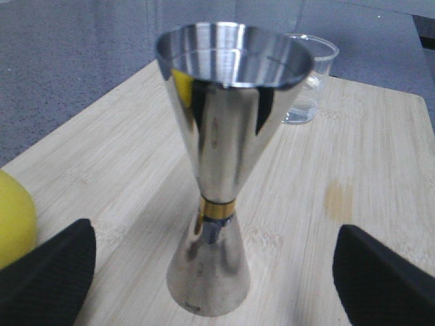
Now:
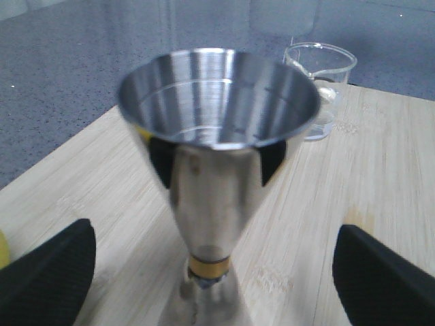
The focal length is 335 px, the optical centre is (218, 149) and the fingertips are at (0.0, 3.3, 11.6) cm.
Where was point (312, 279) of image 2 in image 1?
[300, 237]
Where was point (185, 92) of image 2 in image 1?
[205, 59]
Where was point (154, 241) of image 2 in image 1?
[159, 205]
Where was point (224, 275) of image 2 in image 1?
[230, 219]
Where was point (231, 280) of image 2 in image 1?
[234, 225]
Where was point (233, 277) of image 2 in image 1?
[236, 223]
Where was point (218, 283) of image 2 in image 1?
[224, 227]
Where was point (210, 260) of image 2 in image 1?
[219, 201]
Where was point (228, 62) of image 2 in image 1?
[239, 34]
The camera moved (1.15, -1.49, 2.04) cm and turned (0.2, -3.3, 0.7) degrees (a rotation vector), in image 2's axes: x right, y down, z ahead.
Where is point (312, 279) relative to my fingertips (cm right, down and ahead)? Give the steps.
Same point in image 1: (300, 237)
Lens distortion: small
Corrected for the turn = (300, 237) rotated by (-0.2, 3.3, -0.7) degrees = (322, 239)
Parallax in y = 239 - 279 = -40 px
Pixels from centre = 239 - 149 = 90 px
Depth = (focal length · move down - pixels from centre · move ahead) / parallax = (335 · (-1.49) - 90 · 2.04) / (-40) = (-499.15 - 183.6) / (-40) = -682.75 / (-40) = 17.1 cm
Right of the camera = (x - centre x) · depth / focal length = (312 - 218) · 17.1 / 335 = 4.8 cm
Down from the camera = (y - centre y) · depth / focal length = (279 - 149) · 17.1 / 335 = 6.6 cm
From the fingertips = (right, down, depth) - fingertips = (4.8, 6.6, 17.1) - (0.0, 3.3, 11.6) = (4.8, 3.3, 5.5) cm
Between the fingers? no
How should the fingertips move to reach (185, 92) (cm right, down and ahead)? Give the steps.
Same point in image 1: (205, 59)
Lens distortion: small
Corrected for the turn = (205, 59) rotated by (-0.2, 3.3, -0.7) degrees = (223, 60)
Parallax in x = 223 - 185 = 38 px
Pixels from centre = 223 - 218 = 5 px
Depth = (focal length · move right - pixels from centre · move ahead) / parallax = (335 · 1.15 - 5 · 2.04) / 38 = (385.25 - 10.2) / 38 = 375.05 / 38 = 9.9 cm
Right of the camera = (x - centre x) · depth / focal length = (185 - 218) · 9.9 / 335 = -1.0 cm
Down from the camera = (y - centre y) · depth / focal length = (92 - 149) · 9.9 / 335 = -1.7 cm
From the fingertips = (right, down, depth) - fingertips = (-1.0, -1.7, 9.9) - (0.0, 3.3, 11.6) = (-1.0, -5.0, -1.7) cm
Between the fingers? no
